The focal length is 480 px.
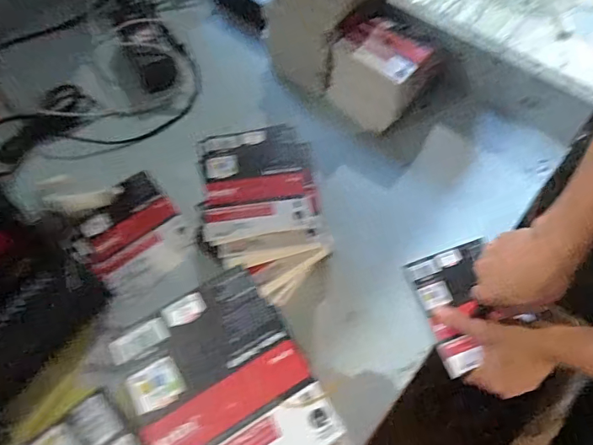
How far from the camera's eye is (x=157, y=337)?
31.7 centimetres

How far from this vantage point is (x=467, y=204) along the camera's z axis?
59.8 centimetres

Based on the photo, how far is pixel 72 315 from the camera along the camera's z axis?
1.746ft

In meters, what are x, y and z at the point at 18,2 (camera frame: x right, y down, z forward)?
(-0.400, -0.316, 0.726)

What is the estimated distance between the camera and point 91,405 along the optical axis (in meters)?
0.341

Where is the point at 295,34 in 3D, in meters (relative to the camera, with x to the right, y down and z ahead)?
(-0.001, -0.245, 0.635)

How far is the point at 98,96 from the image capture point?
0.688 meters

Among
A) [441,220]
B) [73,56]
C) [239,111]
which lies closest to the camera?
[441,220]

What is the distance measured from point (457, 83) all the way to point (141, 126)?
425 millimetres

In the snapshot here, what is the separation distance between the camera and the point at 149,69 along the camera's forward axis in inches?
26.47

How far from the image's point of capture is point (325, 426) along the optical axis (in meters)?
0.281

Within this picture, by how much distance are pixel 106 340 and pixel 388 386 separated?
0.301 m

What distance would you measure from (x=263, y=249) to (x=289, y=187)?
2.73 inches

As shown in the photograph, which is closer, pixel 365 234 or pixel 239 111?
pixel 365 234

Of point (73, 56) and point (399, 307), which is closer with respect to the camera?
point (399, 307)

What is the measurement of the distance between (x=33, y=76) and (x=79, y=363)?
47.1 cm

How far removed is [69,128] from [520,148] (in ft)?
1.953

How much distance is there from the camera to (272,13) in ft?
2.107

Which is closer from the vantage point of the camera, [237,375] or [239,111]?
[237,375]

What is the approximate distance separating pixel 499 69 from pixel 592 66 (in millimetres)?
110

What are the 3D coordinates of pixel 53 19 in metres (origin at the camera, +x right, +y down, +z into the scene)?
(-0.363, -0.304, 0.751)

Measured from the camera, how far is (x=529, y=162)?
60.4 cm

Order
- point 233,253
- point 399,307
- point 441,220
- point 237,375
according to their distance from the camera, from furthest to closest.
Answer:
point 441,220 → point 399,307 → point 233,253 → point 237,375
